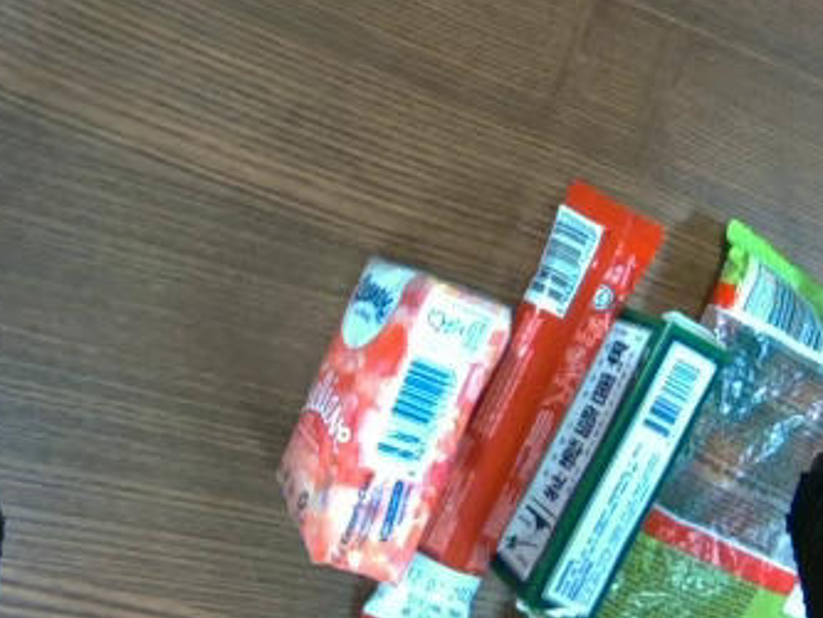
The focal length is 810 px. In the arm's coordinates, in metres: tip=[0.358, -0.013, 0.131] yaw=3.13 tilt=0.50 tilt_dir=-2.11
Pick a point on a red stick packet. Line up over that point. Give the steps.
Red stick packet: pixel (604, 241)
Spot straight below the gripper: (265, 316)
Gap right in the picture ≈ 0.105 m
Gap up in the picture ≈ 0.021 m
Picture right, in the arm's axes = (cos(yaw), sin(yaw)) = (cos(3.13), sin(3.13)) = (-1.000, 0.012)
Picture up, in the arm's axes = (-sin(yaw), cos(yaw)) = (-0.012, -1.000)
Move = gap right × picture right + gap up × picture up = 0.105 × (-1.000, 0.012) + 0.021 × (-0.012, -1.000) = (-0.105, -0.020) m
New position = tip + move = (0.358, -0.013) + (-0.105, -0.020) = (0.253, -0.033) m
Length of the move = √((-0.105)² + (-0.020)²) = 0.107 m
Lined up before the move (within 0.02 m)? 0.107 ≥ 0.02, so no
